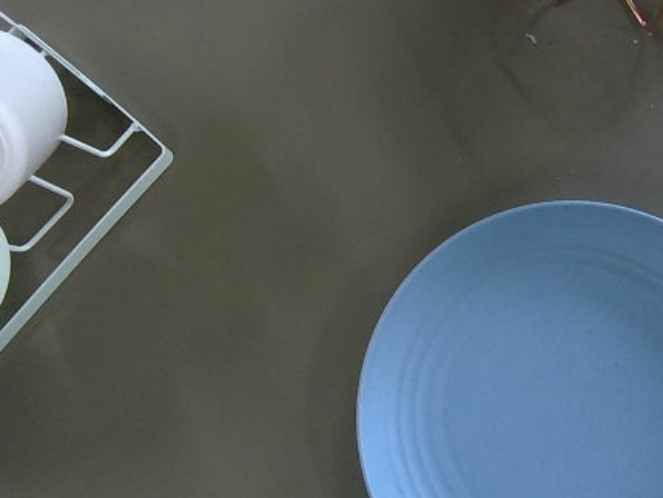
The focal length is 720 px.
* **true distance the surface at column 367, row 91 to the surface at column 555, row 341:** 18.2 centimeters
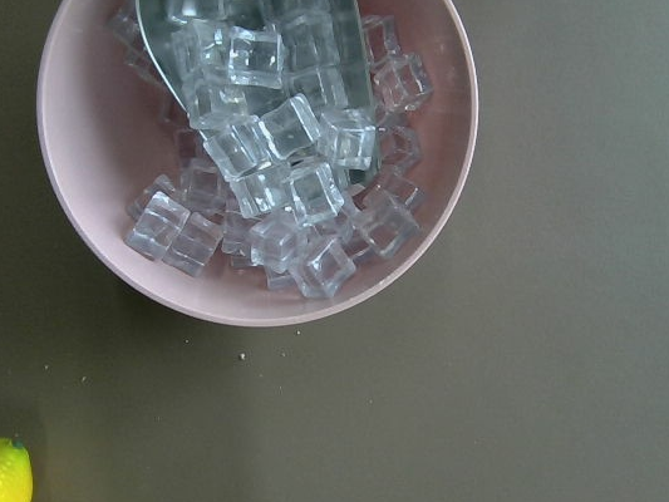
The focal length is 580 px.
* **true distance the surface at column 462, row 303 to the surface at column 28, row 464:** 27.3 centimeters
